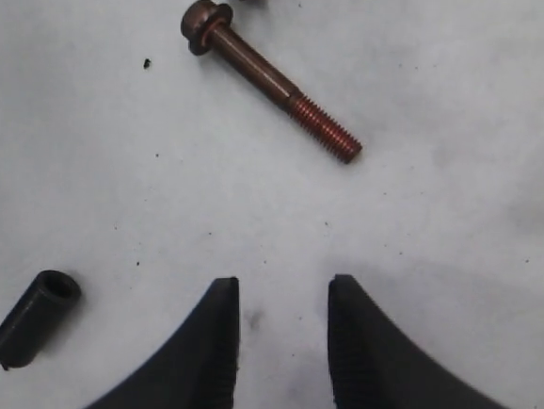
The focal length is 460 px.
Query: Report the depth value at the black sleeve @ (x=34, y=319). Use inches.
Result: 7 in.
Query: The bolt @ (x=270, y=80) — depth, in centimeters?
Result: 16 cm.
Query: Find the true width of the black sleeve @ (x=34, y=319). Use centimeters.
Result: 2 cm.
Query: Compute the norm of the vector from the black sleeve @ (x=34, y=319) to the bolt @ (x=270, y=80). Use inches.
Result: 5 in.
